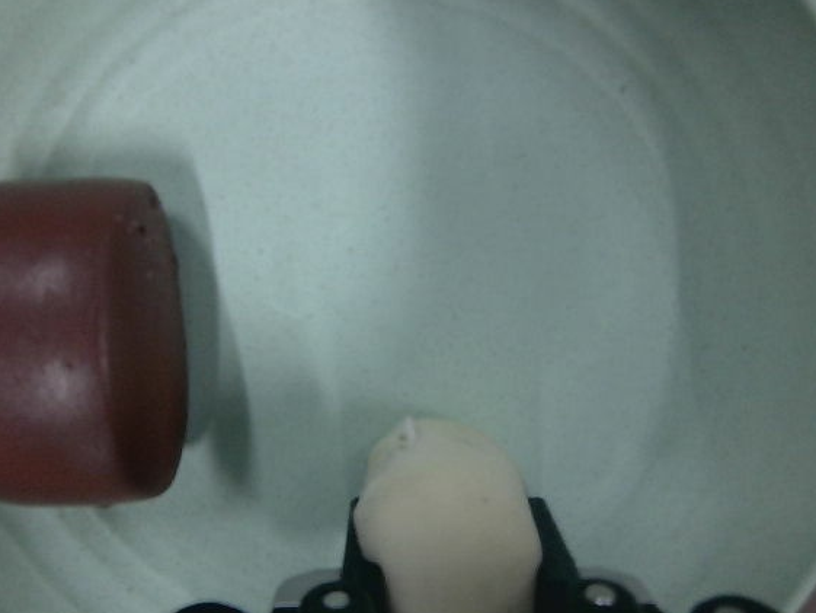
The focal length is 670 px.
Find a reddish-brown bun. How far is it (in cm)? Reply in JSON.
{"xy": [58, 342], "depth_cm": 10.8}
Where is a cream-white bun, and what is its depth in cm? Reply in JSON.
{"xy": [442, 523], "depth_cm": 11.9}
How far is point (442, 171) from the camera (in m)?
0.142
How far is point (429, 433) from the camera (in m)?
0.139
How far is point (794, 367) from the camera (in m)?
0.139
